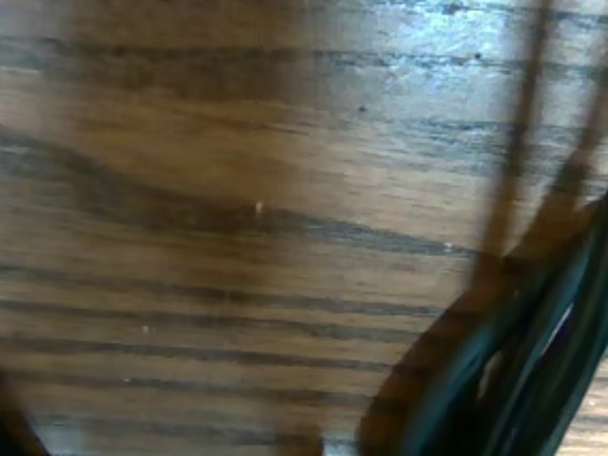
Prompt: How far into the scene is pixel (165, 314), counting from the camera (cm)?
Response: 8.6 centimetres

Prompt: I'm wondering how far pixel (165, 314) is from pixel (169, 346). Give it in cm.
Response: 0.4 centimetres

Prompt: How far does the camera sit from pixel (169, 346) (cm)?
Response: 8.8 centimetres

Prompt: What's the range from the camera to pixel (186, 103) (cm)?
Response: 7.9 centimetres

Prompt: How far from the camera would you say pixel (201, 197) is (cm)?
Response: 8.3 centimetres

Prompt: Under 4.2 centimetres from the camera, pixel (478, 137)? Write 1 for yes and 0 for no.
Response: 0

